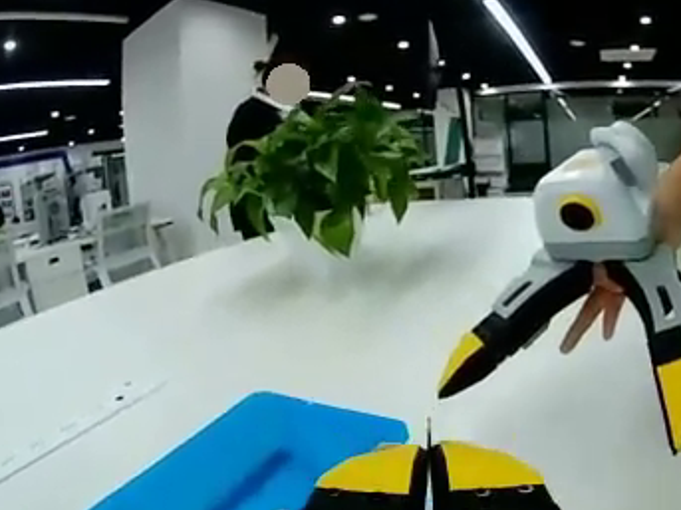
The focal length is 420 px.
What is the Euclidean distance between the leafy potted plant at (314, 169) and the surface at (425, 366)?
~36.1 cm
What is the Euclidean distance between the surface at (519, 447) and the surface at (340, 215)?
~45.8 cm
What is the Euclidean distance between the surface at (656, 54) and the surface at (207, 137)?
~570.4 cm
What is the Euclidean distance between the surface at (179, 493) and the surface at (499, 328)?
~23.3 cm
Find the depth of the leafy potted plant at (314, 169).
It's roughly 63.4 cm from the lens.
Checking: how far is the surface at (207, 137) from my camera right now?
It's about 317.2 cm away.
